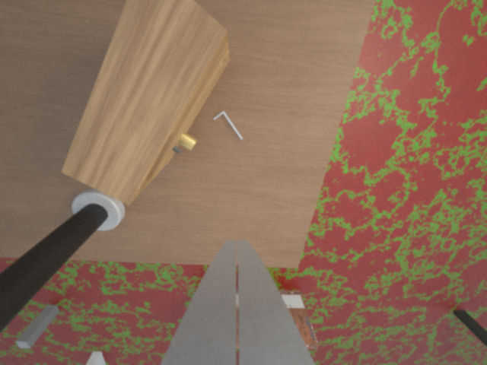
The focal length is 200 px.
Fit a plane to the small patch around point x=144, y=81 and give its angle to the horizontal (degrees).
Approximately 0°
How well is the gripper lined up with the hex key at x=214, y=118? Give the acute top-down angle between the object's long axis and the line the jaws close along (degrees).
Approximately 55°
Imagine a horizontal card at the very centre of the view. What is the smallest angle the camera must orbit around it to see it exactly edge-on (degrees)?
Approximately 65°
